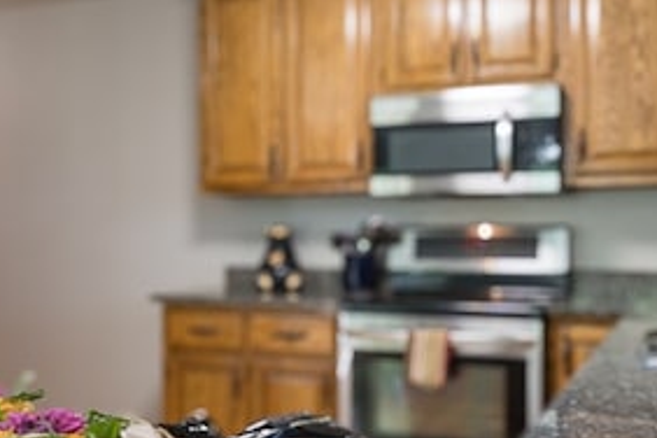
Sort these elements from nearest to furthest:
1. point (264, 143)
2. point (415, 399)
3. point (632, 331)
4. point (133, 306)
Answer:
point (632, 331)
point (415, 399)
point (264, 143)
point (133, 306)

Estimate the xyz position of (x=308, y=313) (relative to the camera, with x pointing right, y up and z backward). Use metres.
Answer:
(-0.07, -0.36, -2.97)

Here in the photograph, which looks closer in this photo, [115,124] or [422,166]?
[422,166]

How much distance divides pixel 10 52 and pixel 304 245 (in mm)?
1935

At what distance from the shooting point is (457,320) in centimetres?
272

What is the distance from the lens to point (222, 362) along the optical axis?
3.11 meters

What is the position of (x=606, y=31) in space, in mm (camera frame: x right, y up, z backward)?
(988, 664, -2808)

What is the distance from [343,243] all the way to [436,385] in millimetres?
800

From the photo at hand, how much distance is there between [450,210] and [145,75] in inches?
65.2

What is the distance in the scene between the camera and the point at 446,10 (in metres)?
3.02

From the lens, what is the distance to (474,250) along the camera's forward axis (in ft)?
10.6

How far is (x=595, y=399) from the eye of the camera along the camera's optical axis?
1.35 m

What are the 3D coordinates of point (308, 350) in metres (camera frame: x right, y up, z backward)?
(-0.07, -0.49, -2.96)

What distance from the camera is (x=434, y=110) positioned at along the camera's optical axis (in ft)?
9.84

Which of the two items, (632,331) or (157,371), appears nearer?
(632,331)

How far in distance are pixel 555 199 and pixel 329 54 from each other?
1.08 m

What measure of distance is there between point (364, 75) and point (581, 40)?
827 mm

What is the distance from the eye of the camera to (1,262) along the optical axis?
4.22 meters

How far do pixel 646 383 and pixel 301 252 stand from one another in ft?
7.39

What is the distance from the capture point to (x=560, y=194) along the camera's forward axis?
3.14 m

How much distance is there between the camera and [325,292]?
11.2 feet

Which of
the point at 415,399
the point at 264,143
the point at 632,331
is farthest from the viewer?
the point at 264,143

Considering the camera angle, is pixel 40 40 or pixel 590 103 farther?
pixel 40 40
